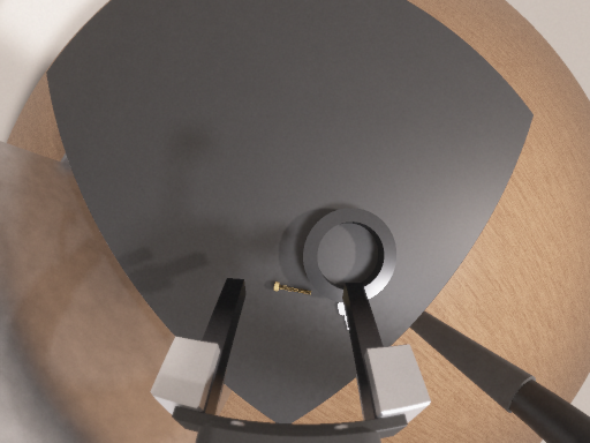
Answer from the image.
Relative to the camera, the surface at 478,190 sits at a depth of 268 mm.
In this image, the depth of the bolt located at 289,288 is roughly 267 mm.
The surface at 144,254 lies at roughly 288 mm from the camera.
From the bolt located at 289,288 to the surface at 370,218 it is 123 mm.
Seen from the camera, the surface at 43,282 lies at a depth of 341 mm.
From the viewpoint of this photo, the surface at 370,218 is 251 mm away.
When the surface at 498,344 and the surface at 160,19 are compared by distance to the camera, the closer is the surface at 160,19.
